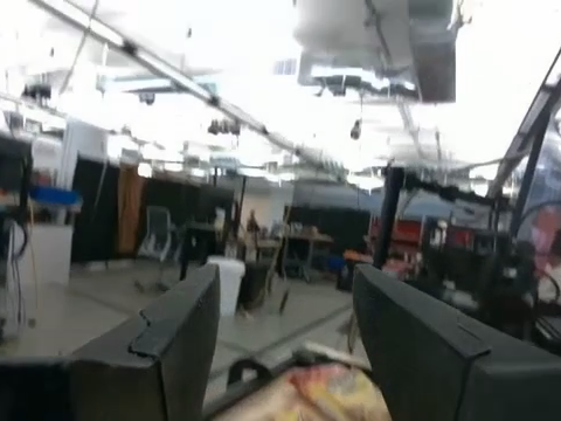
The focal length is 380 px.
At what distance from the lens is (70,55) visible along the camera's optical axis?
4106 millimetres

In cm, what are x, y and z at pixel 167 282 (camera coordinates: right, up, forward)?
(-159.4, -101.4, 522.5)

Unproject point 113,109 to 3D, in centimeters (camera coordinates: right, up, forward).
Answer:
(-236.7, 143.5, 521.5)

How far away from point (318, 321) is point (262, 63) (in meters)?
2.99

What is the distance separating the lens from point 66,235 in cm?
459.5

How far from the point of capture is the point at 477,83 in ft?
12.41

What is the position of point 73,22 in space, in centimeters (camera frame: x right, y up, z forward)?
(-194.9, 176.3, 341.1)

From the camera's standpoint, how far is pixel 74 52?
13.184 ft

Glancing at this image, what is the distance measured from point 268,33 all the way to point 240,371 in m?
3.56

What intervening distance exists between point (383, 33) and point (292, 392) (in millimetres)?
3443

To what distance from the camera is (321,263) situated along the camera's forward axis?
5985 mm

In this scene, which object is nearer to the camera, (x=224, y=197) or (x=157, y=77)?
(x=157, y=77)

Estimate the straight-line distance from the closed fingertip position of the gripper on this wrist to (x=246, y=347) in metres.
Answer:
3.41

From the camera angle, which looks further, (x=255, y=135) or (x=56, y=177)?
(x=255, y=135)

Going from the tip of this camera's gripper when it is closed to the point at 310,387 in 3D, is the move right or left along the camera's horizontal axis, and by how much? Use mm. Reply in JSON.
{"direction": "right", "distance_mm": 45}

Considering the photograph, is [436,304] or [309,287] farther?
[309,287]

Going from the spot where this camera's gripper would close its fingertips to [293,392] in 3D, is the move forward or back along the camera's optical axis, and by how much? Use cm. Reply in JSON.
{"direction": "forward", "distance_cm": 55.1}

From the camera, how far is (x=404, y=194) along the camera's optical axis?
1258mm

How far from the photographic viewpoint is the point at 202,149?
565.3 cm

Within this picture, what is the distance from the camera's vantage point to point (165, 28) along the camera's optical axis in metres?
3.72

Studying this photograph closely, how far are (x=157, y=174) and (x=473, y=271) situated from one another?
536.4cm

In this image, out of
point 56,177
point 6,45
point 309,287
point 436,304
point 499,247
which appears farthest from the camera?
point 309,287

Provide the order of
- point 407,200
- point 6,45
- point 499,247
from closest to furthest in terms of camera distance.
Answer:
point 499,247 < point 407,200 < point 6,45

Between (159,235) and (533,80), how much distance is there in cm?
470.1

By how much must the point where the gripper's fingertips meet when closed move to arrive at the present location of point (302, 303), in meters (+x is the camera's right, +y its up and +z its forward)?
(0.279, -1.234, 5.019)

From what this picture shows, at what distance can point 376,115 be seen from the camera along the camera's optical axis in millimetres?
5109

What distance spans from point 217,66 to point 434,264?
4221 millimetres
